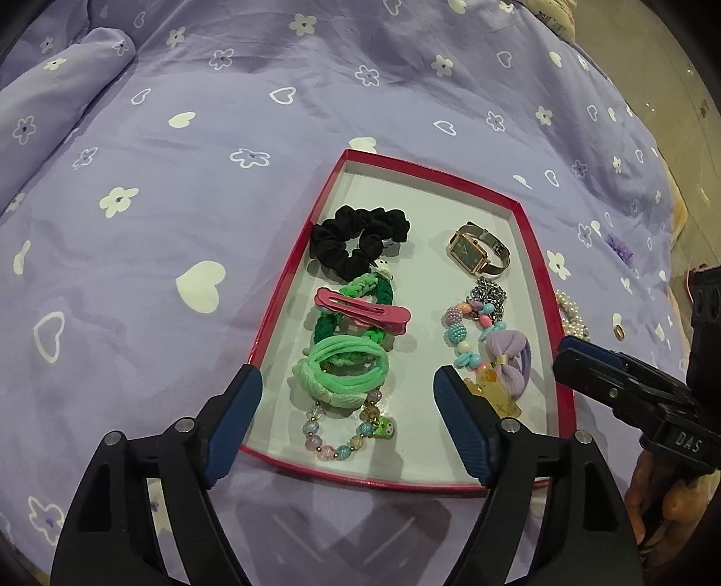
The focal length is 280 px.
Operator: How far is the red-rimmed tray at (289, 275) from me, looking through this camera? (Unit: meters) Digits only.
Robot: 0.173
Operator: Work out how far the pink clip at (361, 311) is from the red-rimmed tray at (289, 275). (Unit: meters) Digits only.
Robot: 0.051
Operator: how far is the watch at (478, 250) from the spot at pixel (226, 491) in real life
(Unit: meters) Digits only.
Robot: 0.246
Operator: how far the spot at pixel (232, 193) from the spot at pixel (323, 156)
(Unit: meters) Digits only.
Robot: 0.116
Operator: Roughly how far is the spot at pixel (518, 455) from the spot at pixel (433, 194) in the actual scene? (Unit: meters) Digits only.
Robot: 0.284
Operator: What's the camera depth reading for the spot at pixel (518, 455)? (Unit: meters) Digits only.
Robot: 0.057
